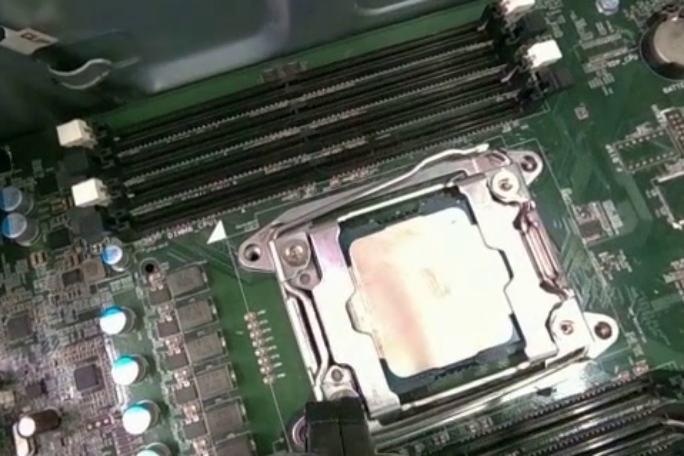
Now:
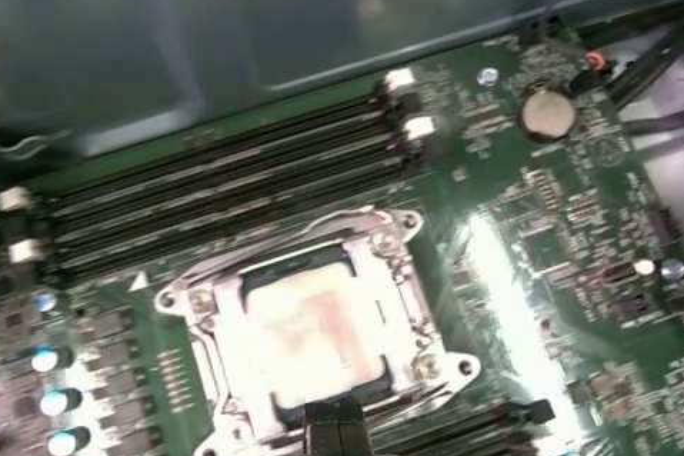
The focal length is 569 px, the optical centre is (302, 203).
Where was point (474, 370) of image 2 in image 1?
[613, 333]
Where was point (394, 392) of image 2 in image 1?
[527, 357]
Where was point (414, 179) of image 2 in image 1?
[531, 117]
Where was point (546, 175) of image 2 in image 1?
[680, 113]
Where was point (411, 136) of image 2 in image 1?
[536, 63]
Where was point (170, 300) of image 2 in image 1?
[255, 254]
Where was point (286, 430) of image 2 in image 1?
[399, 403]
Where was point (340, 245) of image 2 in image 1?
[454, 189]
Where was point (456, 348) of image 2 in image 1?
[590, 307]
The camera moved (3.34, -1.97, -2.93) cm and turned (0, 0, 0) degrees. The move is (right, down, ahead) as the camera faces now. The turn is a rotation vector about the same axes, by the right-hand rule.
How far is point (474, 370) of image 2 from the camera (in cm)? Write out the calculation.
Match in image 1: (613, 333)
Lens distortion: small
Corrected for the turn = (613, 333) rotated by (0, 0, 0) degrees = (613, 333)
Parallax in x = 613 - 474 = 139 px
Pixels from centre = 613 - 302 = 311 px
Depth = (focal length × move right - pixels from centre × move ahead) / parallax = (569 × 3.34 - 311 × (-2.93)) / 139 = (1900.46 - (-911.23)) / 139 = 2811.69 / 139 = 20.2 cm
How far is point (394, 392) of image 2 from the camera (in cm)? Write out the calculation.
Match in image 1: (527, 357)
Lens distortion: small
Corrected for the turn = (527, 357) rotated by (0, 0, 0) degrees = (527, 357)
Parallax in x = 527 - 394 = 133 px
Pixels from centre = 527 - 302 = 225 px
Depth = (focal length × move right - pixels from centre × move ahead) / parallax = (569 × 3.34 - 225 × (-2.93)) / 133 = (1900.46 - (-659.25)) / 133 = 2559.71 / 133 = 19.2 cm
